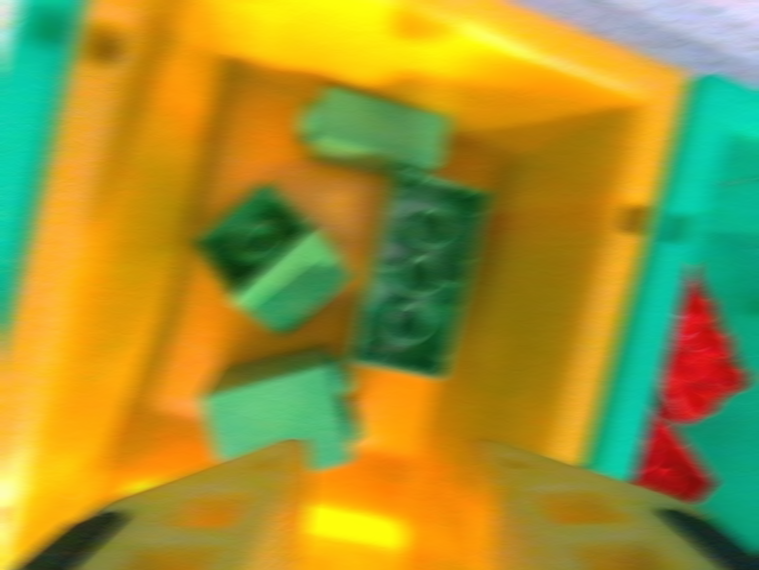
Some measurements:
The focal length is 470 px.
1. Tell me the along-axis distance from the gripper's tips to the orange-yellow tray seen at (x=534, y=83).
Something like 5.0 centimetres.
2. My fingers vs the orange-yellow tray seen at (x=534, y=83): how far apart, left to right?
My estimate is 3.4 centimetres to the right.
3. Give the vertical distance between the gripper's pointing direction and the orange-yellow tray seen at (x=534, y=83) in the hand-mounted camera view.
6.8 centimetres up in the wrist view.
